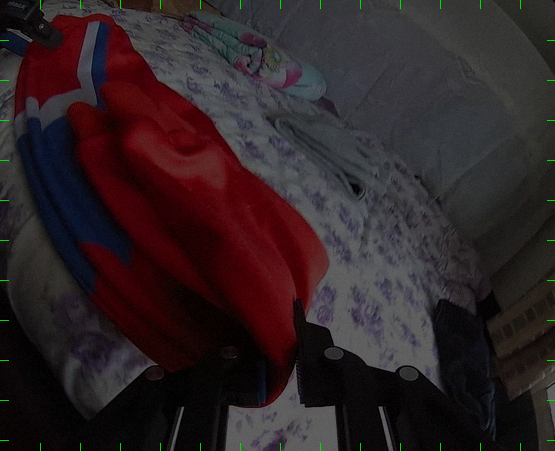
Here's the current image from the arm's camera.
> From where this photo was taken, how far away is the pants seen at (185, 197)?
84 millimeters
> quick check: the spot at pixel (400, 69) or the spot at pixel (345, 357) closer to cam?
The spot at pixel (345, 357)
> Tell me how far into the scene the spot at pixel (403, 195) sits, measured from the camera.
707 millimeters
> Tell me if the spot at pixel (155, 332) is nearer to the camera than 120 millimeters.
Yes
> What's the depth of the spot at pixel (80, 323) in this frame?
76 millimeters
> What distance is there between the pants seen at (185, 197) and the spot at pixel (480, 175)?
975 millimeters
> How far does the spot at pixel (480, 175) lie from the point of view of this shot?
647 millimeters
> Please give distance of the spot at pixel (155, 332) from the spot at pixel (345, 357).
77 millimeters
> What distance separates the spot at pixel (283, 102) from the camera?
598 millimeters
